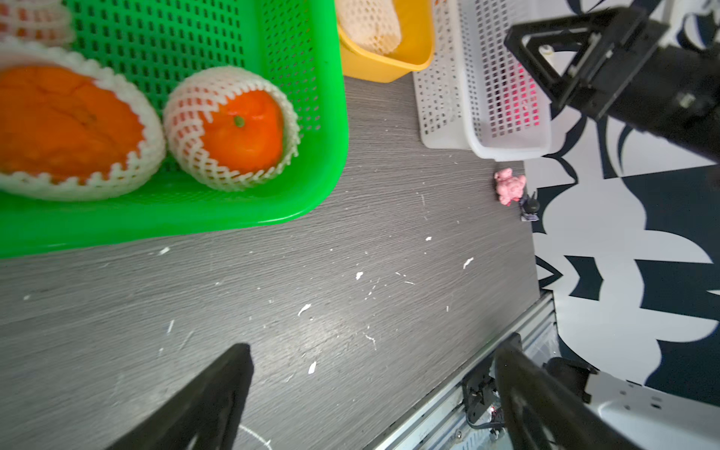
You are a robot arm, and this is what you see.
Prompt: To grasp the pink toy, what opening width is needed (cm)?
Response: 6

